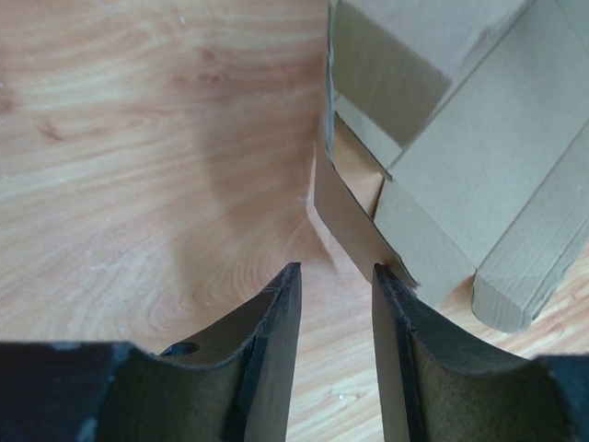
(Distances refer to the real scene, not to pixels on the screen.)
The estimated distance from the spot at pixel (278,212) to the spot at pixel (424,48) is 115 mm.
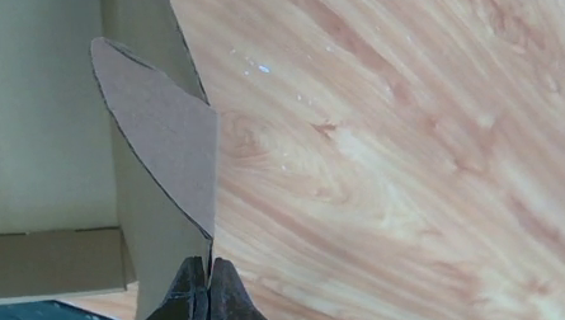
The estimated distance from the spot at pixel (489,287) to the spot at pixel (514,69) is 240 mm.
